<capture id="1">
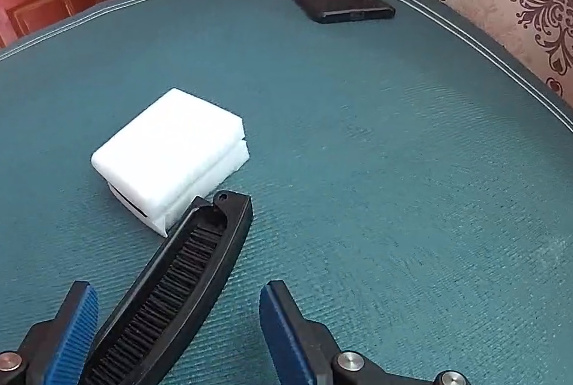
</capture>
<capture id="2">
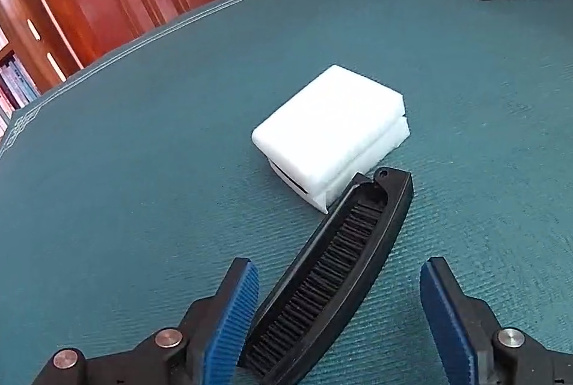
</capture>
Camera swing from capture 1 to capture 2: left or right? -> left
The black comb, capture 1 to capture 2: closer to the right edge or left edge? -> right edge
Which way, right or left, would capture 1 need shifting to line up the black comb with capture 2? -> right
